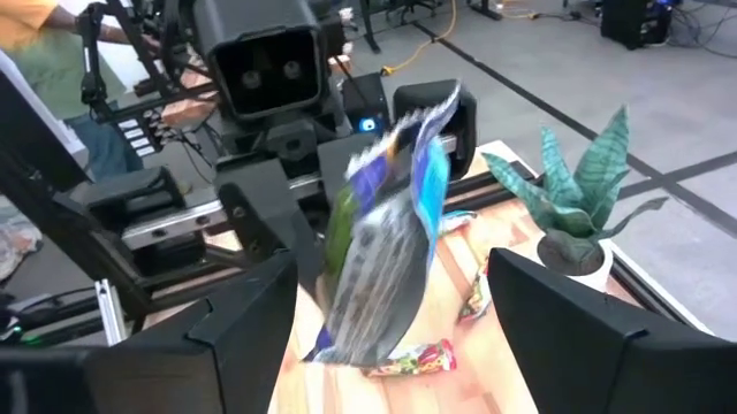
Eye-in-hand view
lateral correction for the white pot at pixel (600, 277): right
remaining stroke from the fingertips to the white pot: 29.9cm
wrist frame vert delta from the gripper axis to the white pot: down: 18.6cm
